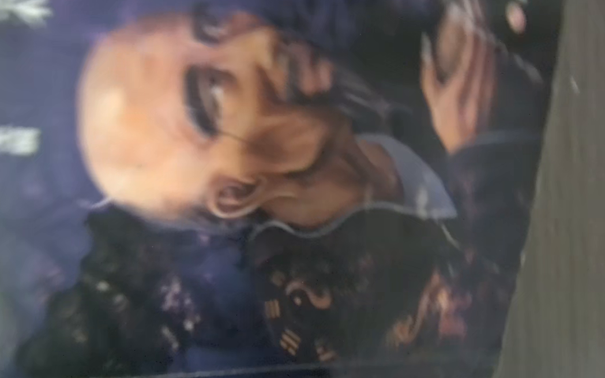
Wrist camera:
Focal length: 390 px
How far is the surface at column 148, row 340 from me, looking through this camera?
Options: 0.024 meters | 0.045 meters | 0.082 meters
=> 0.082 meters
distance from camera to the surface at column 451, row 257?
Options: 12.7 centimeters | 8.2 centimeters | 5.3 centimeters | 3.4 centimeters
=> 12.7 centimeters
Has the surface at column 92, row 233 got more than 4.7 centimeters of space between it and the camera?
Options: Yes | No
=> Yes
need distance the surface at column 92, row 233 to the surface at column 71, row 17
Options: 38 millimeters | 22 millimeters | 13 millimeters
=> 38 millimeters
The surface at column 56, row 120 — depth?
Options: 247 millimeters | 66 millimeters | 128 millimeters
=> 66 millimeters
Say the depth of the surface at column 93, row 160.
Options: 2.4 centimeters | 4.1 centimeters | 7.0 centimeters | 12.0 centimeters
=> 7.0 centimeters
